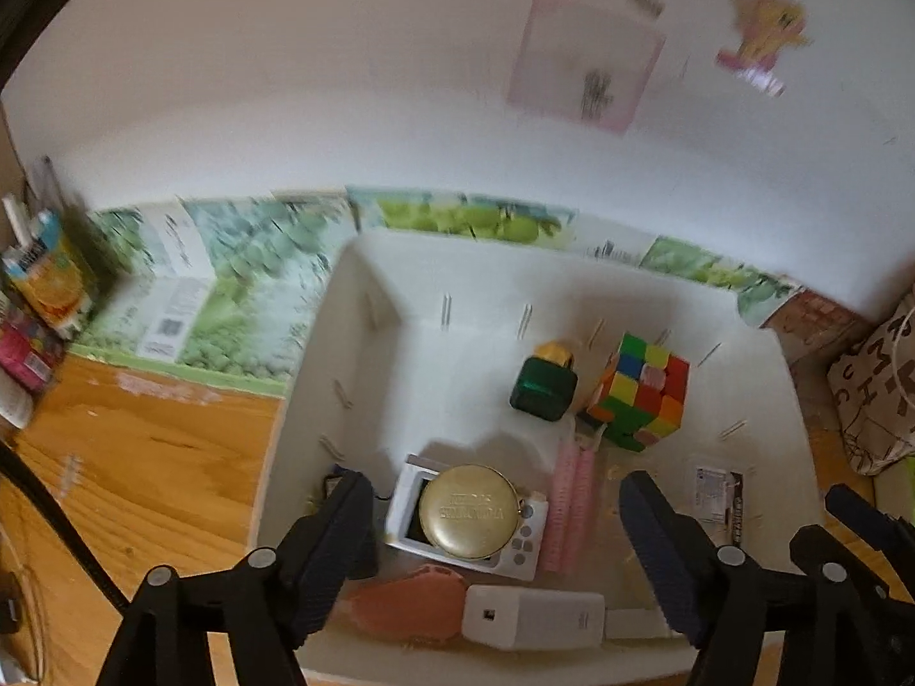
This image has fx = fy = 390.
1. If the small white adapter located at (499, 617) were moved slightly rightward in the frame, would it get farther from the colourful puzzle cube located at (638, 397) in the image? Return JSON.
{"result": "no"}
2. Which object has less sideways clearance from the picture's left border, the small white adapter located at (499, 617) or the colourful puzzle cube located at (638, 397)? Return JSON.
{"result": "the small white adapter"}
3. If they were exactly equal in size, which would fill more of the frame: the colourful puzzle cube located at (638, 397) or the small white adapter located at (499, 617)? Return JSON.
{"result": "the small white adapter"}
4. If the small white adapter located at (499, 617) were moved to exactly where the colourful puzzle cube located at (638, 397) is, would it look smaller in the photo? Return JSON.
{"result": "yes"}
